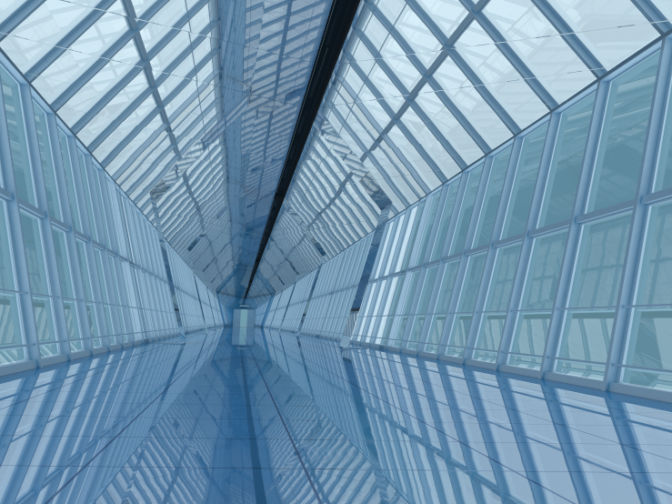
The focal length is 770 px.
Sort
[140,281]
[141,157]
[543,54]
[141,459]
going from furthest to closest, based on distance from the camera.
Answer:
[140,281], [141,157], [543,54], [141,459]

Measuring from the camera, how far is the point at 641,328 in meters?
33.2

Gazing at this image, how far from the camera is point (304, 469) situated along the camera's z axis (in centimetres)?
397

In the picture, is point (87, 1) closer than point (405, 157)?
Yes

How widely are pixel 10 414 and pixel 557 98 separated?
1024 cm

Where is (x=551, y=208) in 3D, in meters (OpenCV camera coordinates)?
(9.06, -1.87, 33.17)

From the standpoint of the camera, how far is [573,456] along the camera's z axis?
15.2 ft

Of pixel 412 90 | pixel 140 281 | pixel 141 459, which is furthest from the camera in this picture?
pixel 140 281

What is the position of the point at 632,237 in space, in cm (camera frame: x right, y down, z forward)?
(366, -20, 984)

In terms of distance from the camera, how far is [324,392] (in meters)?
8.28

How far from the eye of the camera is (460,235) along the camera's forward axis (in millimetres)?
34444

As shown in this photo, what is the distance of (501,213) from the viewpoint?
15945 millimetres

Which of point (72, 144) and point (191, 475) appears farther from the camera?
point (72, 144)

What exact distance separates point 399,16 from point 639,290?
28833 mm

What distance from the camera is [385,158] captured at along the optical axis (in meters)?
16.2

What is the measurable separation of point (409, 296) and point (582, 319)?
28.8ft

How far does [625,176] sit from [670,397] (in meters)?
29.4

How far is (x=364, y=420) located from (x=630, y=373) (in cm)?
2905

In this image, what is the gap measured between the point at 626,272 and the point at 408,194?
13427 millimetres

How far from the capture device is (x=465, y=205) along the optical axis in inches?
1406

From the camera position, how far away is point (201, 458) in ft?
13.7

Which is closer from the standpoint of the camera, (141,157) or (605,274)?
(141,157)

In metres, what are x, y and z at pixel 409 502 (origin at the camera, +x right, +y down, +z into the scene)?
(0.28, 0.93, 3.33)
